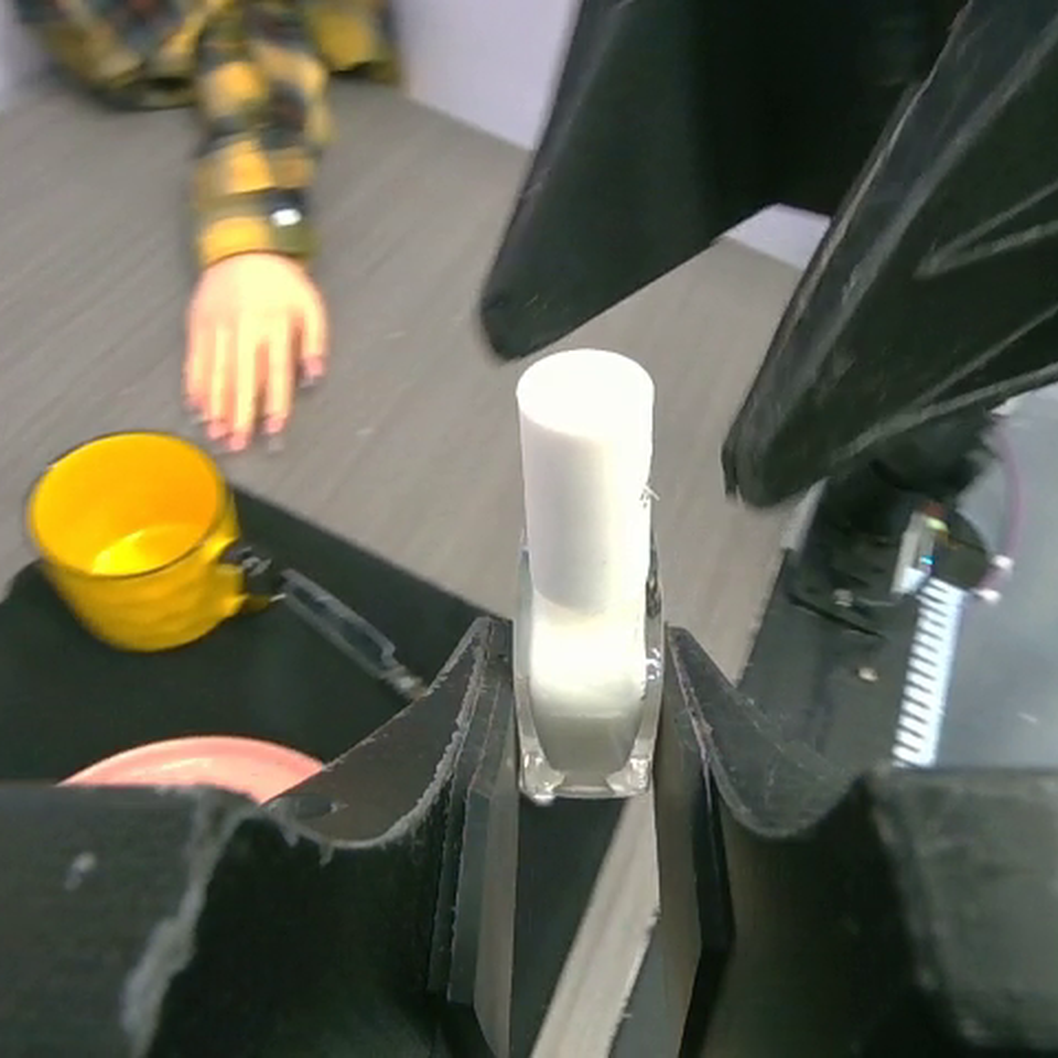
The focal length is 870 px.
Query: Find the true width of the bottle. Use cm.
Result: About 1.8 cm, judging by the image.
